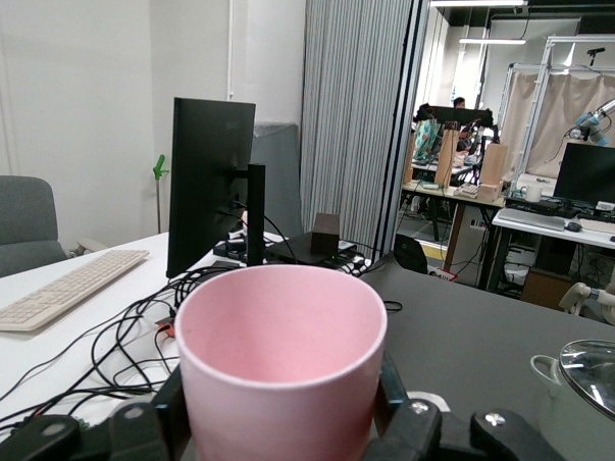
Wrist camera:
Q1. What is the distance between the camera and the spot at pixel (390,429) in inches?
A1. 4.0 in

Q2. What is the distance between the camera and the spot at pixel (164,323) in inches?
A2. 32.2 in

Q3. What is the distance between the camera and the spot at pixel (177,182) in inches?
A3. 26.4 in

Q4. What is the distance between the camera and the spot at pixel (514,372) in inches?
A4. 30.2 in

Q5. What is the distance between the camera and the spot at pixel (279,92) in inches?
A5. 94.7 in

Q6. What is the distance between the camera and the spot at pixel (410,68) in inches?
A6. 44.7 in

